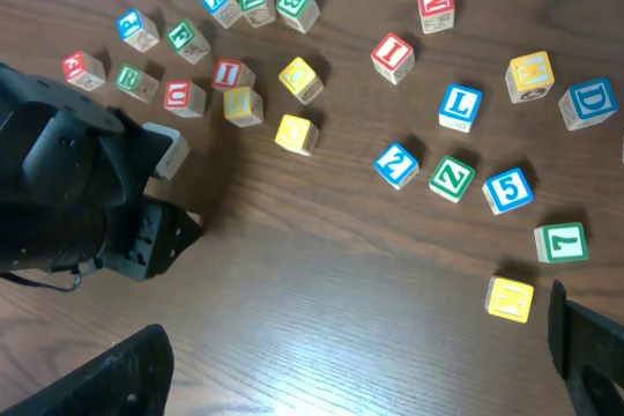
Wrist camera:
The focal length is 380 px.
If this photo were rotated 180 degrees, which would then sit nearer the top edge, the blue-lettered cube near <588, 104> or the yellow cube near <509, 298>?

the yellow cube

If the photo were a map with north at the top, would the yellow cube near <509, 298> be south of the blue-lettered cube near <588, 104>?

yes

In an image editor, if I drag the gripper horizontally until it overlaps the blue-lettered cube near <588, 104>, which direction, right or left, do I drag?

right

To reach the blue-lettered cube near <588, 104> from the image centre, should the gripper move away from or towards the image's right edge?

towards

